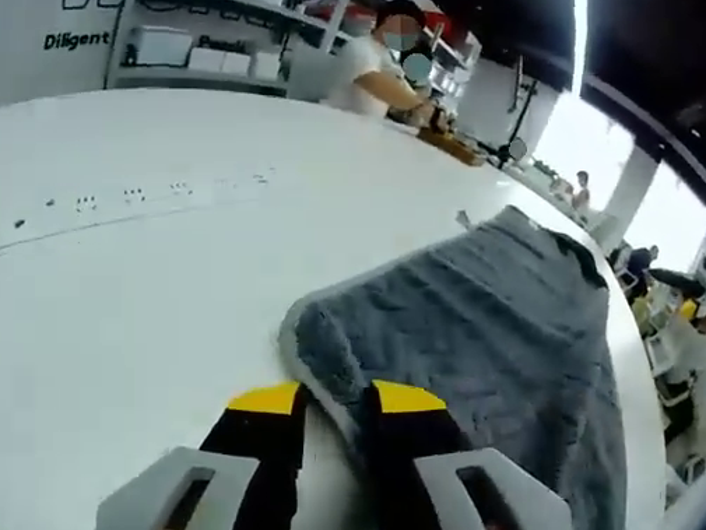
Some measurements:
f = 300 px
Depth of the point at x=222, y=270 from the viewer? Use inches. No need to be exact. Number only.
7
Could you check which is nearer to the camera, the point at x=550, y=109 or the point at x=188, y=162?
point at x=188, y=162
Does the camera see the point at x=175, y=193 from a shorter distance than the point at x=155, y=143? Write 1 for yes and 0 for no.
1
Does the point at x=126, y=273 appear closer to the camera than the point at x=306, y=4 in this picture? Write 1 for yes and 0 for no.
1
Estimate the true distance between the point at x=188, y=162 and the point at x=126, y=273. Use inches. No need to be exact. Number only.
7
